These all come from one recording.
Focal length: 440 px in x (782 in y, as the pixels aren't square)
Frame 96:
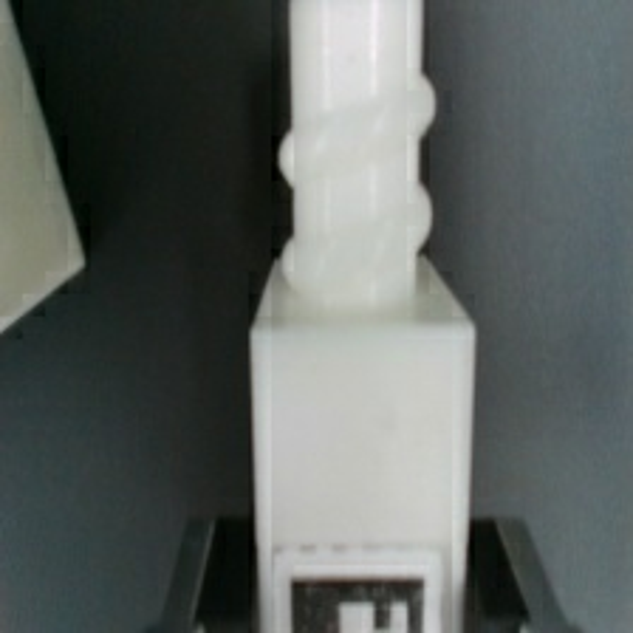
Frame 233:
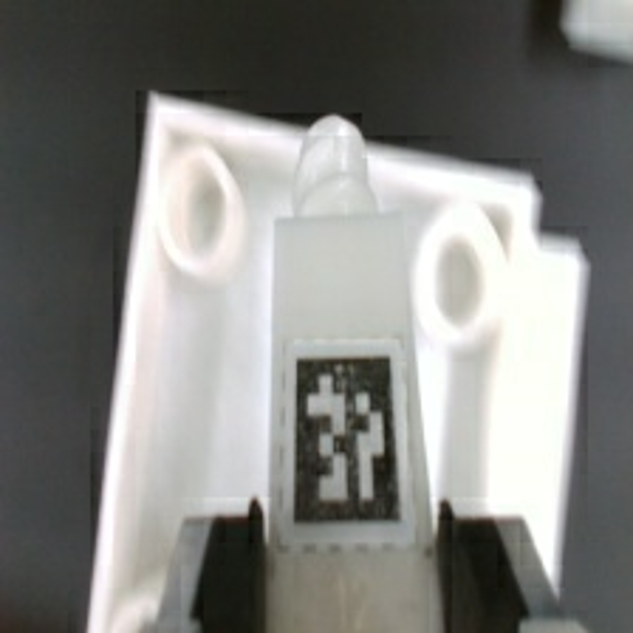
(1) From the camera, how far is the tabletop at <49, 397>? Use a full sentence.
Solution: From the lens, the tabletop at <49, 397> is about 227 millimetres away.
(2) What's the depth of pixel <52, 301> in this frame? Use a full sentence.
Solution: The camera sees pixel <52, 301> at a depth of 230 millimetres.
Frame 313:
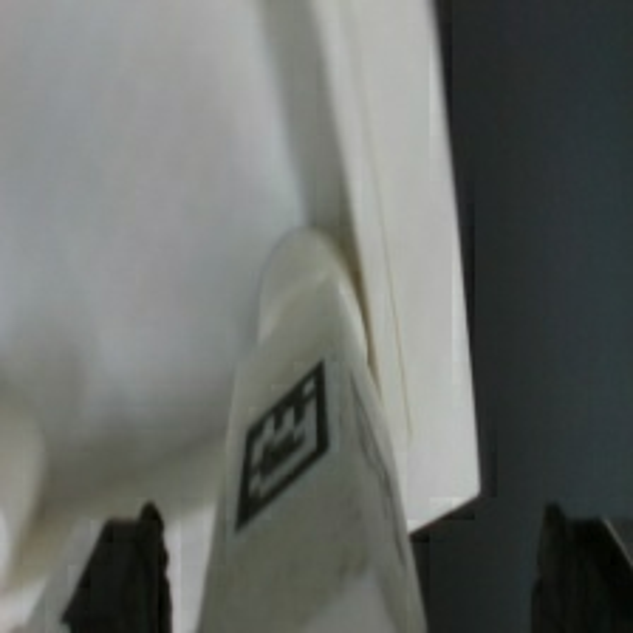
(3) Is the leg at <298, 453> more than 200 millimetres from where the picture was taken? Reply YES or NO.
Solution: NO
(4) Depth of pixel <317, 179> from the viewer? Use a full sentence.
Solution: Measured from the camera, pixel <317, 179> is 149 millimetres away.
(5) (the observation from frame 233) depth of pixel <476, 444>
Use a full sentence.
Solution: Along the camera's viewing axis, pixel <476, 444> is 203 millimetres out.
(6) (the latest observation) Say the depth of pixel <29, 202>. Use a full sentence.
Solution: The depth at pixel <29, 202> is 145 millimetres.
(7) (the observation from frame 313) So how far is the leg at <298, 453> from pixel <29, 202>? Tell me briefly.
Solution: Straight-line distance, the leg at <298, 453> to pixel <29, 202>: 114 millimetres.
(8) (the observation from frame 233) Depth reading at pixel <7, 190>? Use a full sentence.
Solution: Seen from the camera, pixel <7, 190> lies at a depth of 236 millimetres.
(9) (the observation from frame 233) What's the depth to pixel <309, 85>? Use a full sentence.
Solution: Looking through the camera, pixel <309, 85> is about 223 millimetres away.
